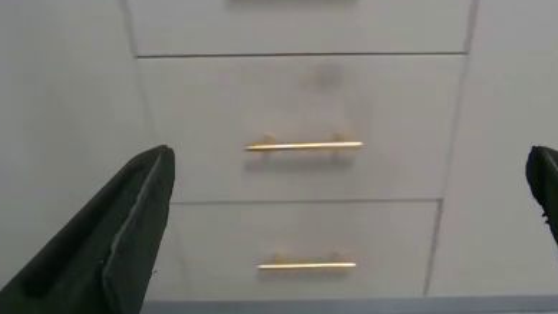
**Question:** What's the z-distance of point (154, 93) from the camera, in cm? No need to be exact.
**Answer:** About 60 centimeters from the camera.

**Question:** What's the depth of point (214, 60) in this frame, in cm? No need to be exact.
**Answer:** 57 centimeters or so.

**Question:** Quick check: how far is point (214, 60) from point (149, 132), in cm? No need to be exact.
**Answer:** 14 centimeters

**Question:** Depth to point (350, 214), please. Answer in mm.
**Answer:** The camera is 679 millimeters from point (350, 214).

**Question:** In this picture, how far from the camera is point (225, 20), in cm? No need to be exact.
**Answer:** I'd estimate 55 centimeters.

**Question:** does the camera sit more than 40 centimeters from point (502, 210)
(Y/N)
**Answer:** Y

